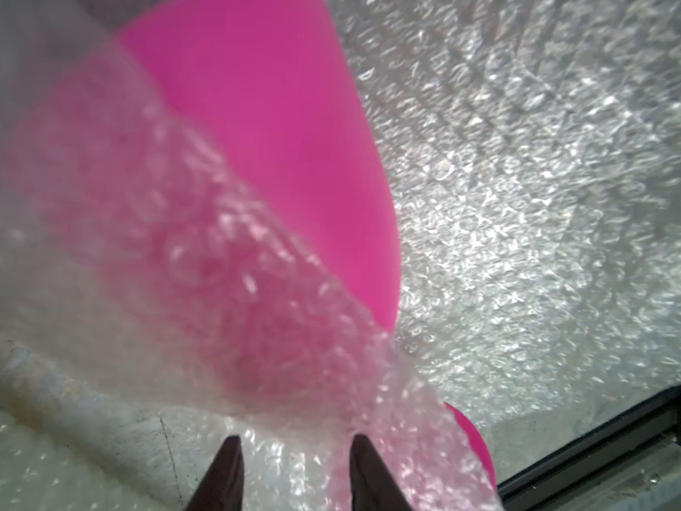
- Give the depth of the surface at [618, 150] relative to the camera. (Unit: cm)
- About 18.4 centimetres.
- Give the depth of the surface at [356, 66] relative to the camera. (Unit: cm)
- About 13.0 centimetres.
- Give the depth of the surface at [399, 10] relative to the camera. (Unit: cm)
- About 12.9 centimetres.
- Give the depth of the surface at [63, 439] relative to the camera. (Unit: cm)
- About 13.0 centimetres.
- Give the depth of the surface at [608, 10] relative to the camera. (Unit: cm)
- About 15.8 centimetres.
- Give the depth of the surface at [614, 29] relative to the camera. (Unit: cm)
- About 16.2 centimetres.
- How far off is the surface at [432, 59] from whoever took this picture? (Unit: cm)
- About 13.9 centimetres.
